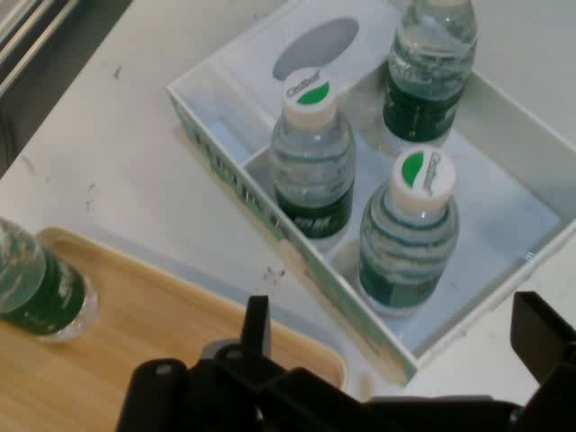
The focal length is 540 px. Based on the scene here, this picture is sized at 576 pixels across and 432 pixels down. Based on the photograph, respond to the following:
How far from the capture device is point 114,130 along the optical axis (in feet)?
1.80

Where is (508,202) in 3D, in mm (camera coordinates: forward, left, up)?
(473, -190, 11)

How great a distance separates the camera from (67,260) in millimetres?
490

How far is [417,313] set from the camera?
0.44m

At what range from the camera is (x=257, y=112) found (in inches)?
17.54

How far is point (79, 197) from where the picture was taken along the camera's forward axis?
0.52 meters

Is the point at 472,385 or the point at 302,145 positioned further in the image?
the point at 472,385

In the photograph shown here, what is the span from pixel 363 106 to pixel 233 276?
189mm

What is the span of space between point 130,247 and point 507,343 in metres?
0.33

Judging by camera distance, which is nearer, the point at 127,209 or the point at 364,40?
the point at 364,40

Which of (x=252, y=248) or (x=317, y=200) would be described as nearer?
(x=317, y=200)

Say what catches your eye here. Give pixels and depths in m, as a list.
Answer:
- box [236, 174]: 0.442 m

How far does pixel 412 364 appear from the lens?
36.6 cm

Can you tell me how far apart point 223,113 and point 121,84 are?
13.3 centimetres

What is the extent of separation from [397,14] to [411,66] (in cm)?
10.5

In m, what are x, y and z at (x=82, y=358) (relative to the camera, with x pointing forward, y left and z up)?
(0.454, 0.170, -0.119)

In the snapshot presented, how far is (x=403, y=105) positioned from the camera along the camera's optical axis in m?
0.43

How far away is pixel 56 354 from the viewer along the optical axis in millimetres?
457
